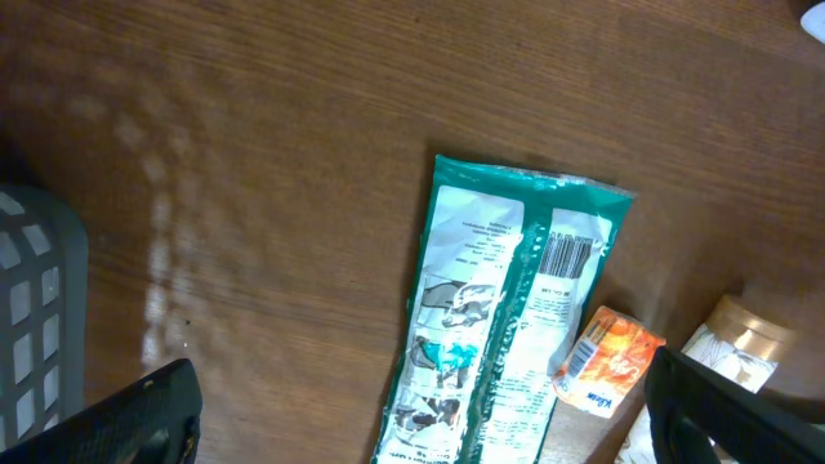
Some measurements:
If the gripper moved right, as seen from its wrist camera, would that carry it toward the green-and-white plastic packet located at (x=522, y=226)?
yes
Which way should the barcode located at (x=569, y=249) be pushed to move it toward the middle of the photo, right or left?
left
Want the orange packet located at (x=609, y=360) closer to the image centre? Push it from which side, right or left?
right
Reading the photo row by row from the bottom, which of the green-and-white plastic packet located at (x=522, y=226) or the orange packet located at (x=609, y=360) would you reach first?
the orange packet
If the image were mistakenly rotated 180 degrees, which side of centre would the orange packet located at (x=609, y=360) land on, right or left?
left
